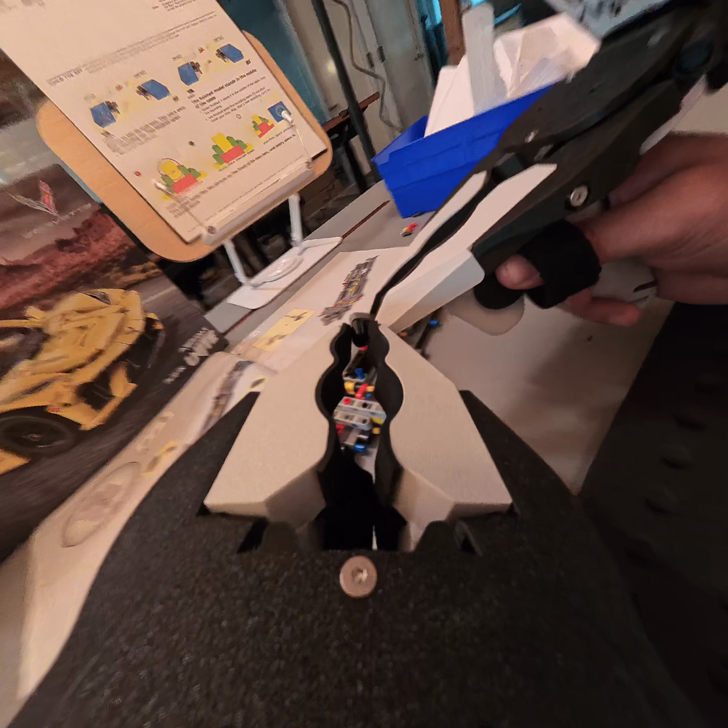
the depth at the spot at pixel (595, 265)? [metres] 0.121 m
Say the depth of the spot at pixel (178, 443). [metres] 0.319 m
Range to the spot at pixel (597, 182)? [metres] 0.102 m
Quick check: how far is the spot at pixel (190, 278) from the spot at pixel (367, 103)? [metres] 1.573 m
